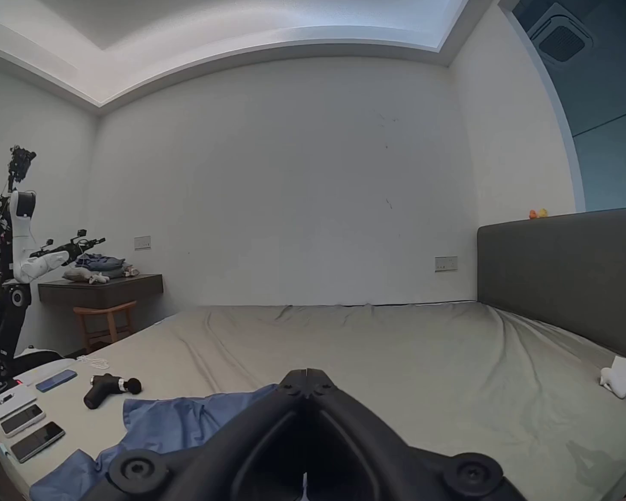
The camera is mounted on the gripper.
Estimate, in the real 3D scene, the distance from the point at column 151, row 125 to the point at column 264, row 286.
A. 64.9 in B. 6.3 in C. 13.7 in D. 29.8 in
A.
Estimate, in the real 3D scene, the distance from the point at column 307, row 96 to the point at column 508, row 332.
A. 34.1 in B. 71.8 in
B.
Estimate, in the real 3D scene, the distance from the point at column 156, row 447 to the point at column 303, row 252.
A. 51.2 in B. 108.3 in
A.
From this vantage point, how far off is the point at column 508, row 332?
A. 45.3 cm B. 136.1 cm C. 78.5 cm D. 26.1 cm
C.
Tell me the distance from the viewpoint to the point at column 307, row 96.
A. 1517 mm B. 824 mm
A.
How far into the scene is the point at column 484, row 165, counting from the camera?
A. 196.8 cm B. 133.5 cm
B.
